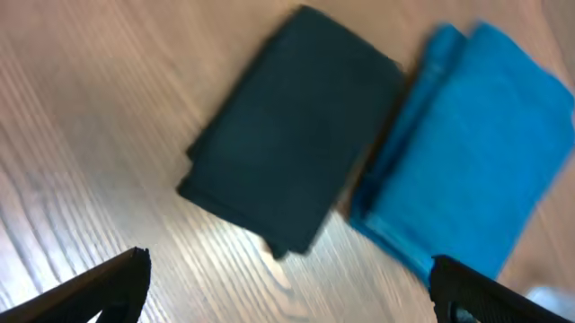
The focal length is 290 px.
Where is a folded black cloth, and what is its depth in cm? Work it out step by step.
Location: (292, 144)
Opposite edges: (232, 222), (357, 36)
Size in pixels = sqrt((357 - 232)^2 + (222 - 36)^2) = 224 px
Real size: about 23.1 cm
Depth = focal length * real size / size in pixels = 290 * 23.1 / 224 = 29.9 cm
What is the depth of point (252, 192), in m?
0.276
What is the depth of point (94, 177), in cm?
27.0
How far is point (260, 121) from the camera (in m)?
0.276
